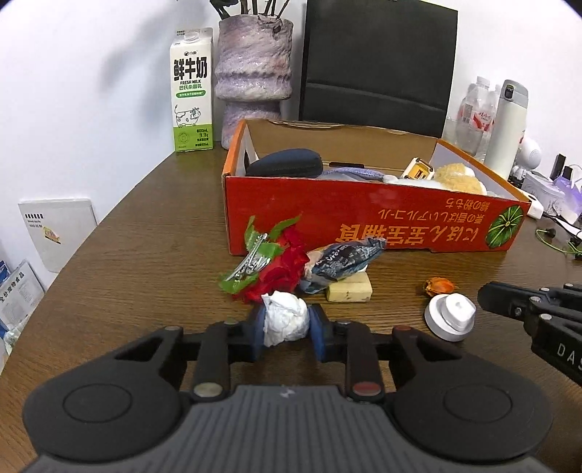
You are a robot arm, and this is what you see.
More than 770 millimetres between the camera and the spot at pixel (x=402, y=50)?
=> nope
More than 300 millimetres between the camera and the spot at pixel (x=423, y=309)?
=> nope
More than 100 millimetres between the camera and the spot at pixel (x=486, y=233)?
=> yep
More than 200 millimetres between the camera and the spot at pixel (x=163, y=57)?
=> yep
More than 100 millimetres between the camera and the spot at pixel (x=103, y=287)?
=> yep
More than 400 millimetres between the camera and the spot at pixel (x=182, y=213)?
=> nope
